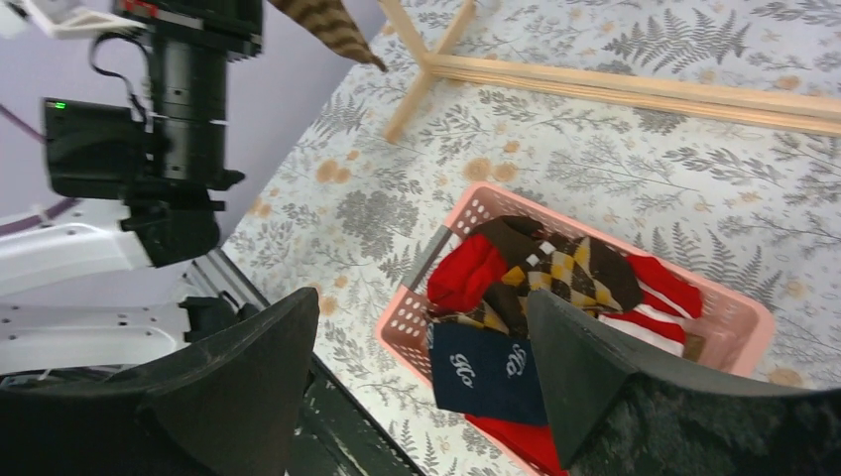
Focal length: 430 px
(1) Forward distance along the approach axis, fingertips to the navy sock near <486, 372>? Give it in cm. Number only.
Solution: 7.0
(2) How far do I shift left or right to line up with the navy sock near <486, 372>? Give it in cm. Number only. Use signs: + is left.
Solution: -5.4
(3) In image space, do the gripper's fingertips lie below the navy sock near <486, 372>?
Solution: no
